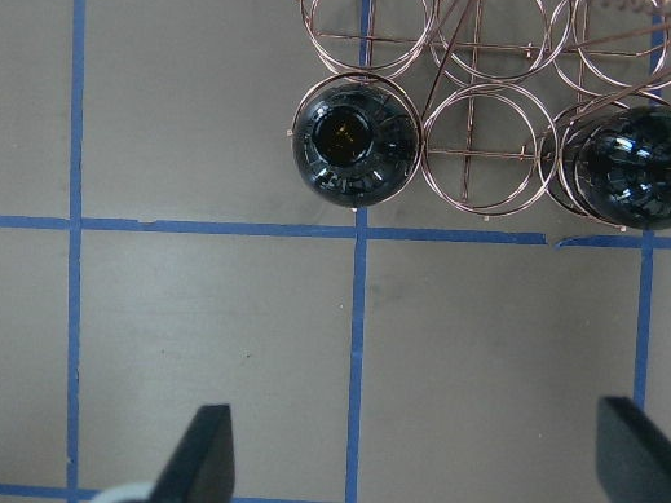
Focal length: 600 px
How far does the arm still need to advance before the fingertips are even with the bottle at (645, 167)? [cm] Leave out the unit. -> 16.0
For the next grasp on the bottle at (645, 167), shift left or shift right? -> right
